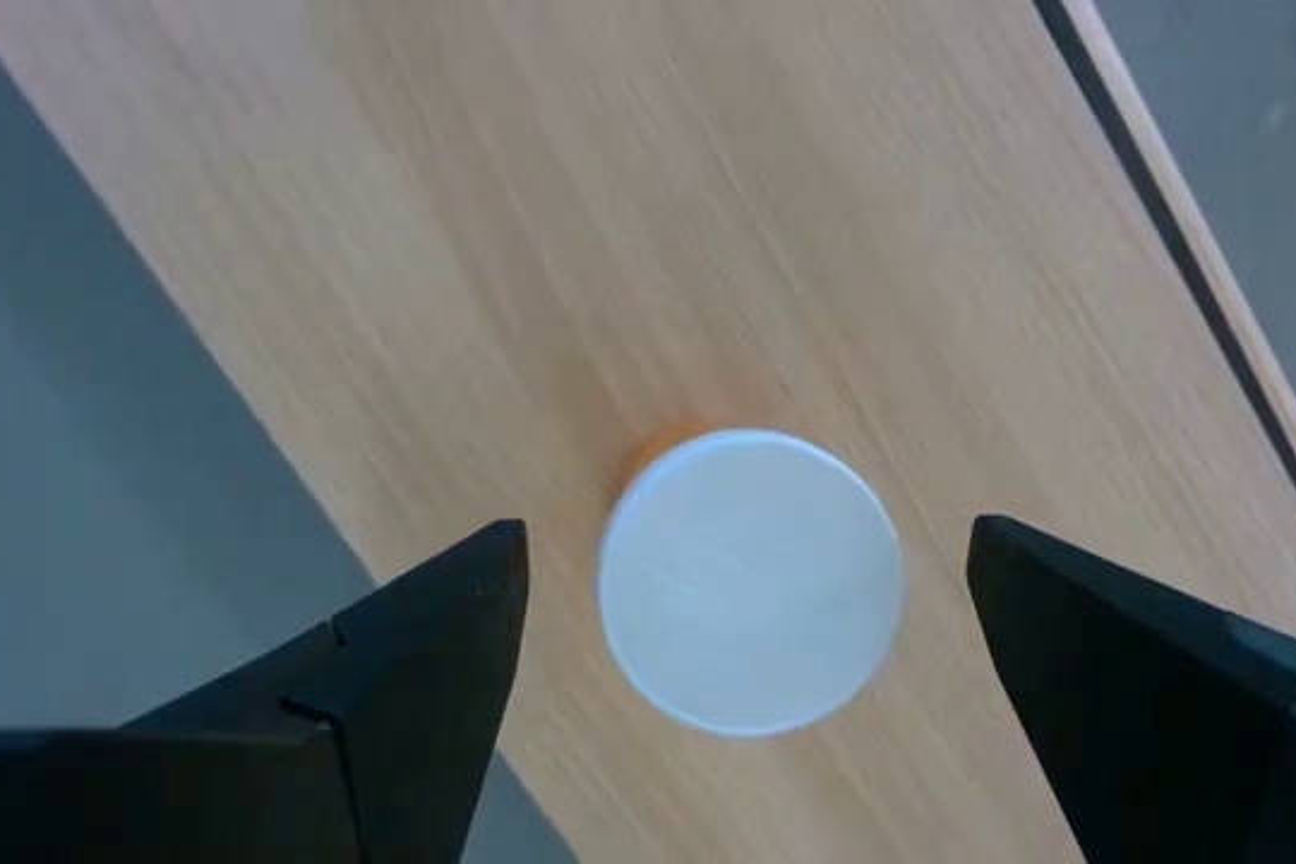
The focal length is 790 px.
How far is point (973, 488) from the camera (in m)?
0.18
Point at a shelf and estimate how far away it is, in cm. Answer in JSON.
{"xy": [939, 265], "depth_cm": 17.8}
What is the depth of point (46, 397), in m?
0.20
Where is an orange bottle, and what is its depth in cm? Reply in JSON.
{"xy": [750, 577], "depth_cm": 11.2}
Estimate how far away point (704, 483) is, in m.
0.11
